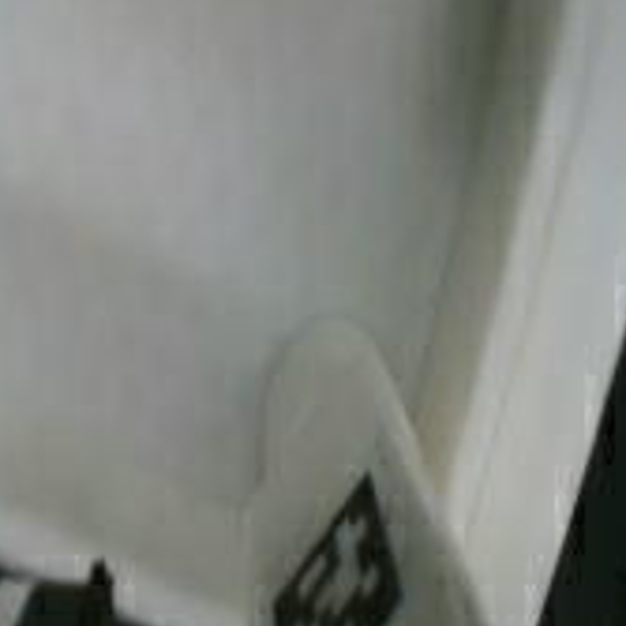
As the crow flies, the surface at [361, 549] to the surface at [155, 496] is 66 mm.
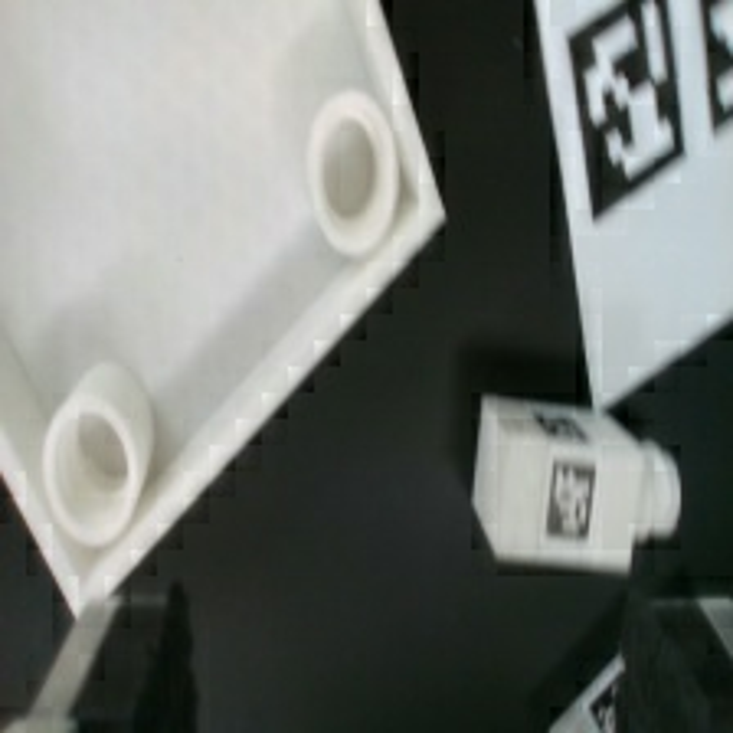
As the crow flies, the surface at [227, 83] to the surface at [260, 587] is 124 mm.
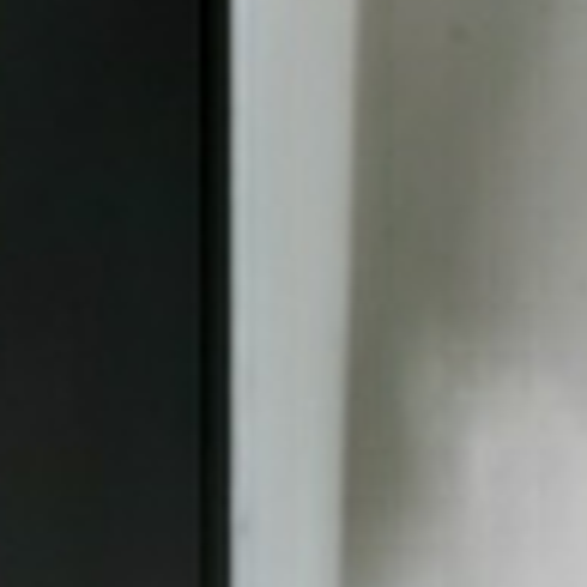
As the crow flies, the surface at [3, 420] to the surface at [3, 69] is 24 mm.
